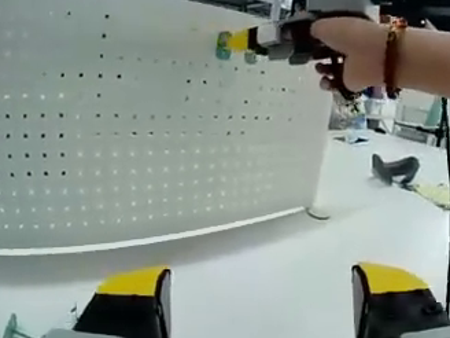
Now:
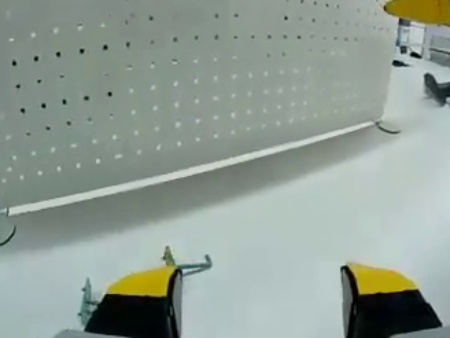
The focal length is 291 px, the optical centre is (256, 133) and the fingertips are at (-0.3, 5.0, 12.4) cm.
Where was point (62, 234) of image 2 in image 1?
[9, 278]
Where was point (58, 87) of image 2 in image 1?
[23, 143]
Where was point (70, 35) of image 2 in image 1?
[34, 102]
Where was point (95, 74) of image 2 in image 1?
[50, 139]
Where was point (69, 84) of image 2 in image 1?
[32, 143]
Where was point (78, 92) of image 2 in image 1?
[37, 152]
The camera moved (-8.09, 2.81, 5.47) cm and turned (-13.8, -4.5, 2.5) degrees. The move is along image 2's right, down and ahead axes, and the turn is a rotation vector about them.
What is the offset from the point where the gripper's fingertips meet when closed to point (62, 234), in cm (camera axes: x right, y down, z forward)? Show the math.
Match in image 1: (9, 278)
Lens distortion: too large to triangulate
Estimated depth ≈ 25.2 cm
Right of the camera ≈ -21.3 cm
Down from the camera ≈ 11.0 cm
Offset = (right, down, depth) − fingertips = (-21.3, 11.0, 25.2) − (-0.3, 5.0, 12.4) = (-21.0, 6.0, 12.8) cm
Would the fingertips close on that exact spot? no
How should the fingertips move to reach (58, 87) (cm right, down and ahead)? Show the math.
Match in image 1: (23, 143)
Lens distortion: too large to triangulate
Estimated depth ≈ 24.9 cm
Right of the camera ≈ -20.7 cm
Down from the camera ≈ -4.8 cm
Offset = (right, down, depth) − fingertips = (-20.7, -4.8, 24.9) − (-0.3, 5.0, 12.4) = (-20.4, -9.8, 12.5) cm
Would the fingertips close on that exact spot? no
